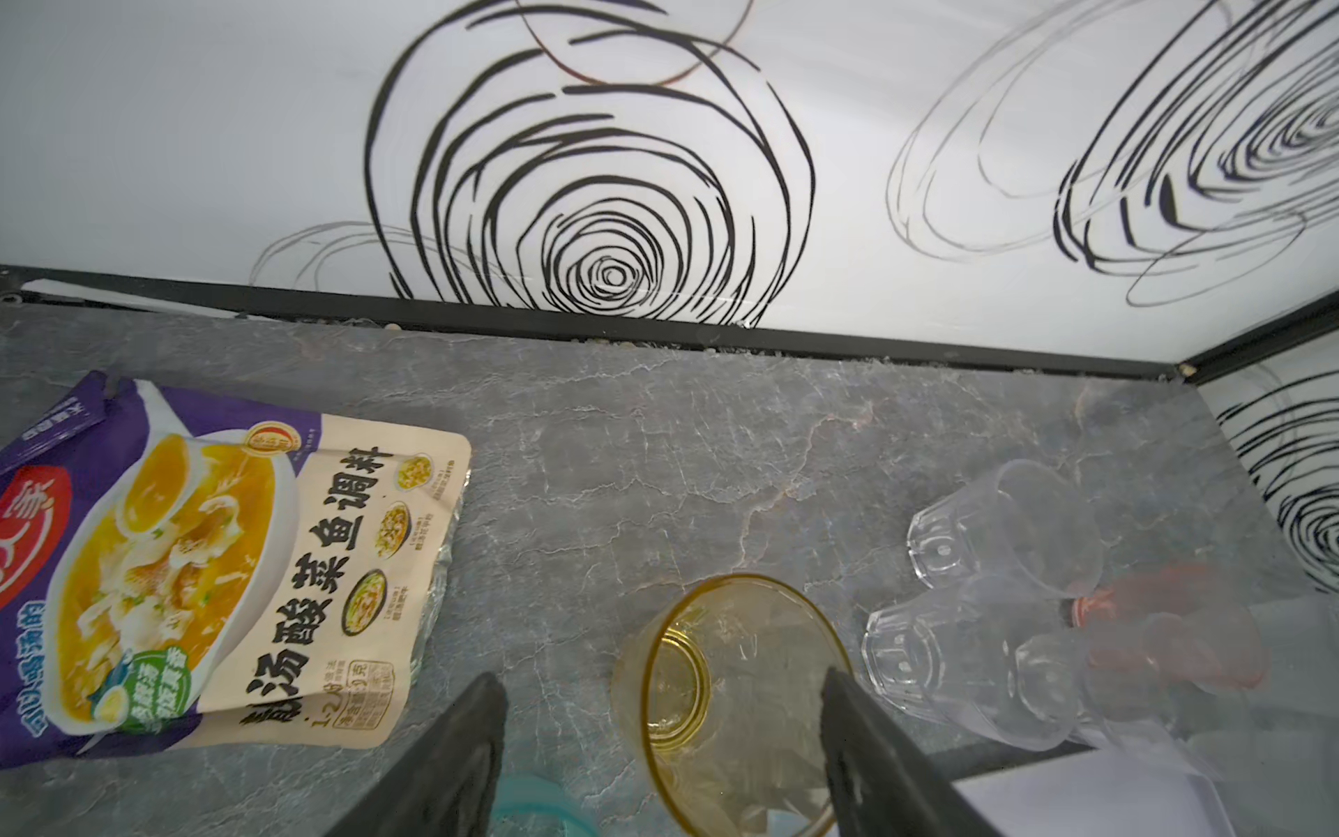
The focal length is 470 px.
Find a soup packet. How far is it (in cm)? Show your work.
Pixel: (225, 538)
Edge pixels: (235, 399), (235, 741)
Span in pixels = 741 − 399 = 342 px
Real span ≈ 16.8 cm
Depth = focal length × real span / span in pixels = 470 × 16.8 / 342 = 23.1 cm
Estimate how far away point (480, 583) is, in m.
0.282
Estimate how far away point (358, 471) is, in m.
0.269
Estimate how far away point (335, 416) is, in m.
0.277
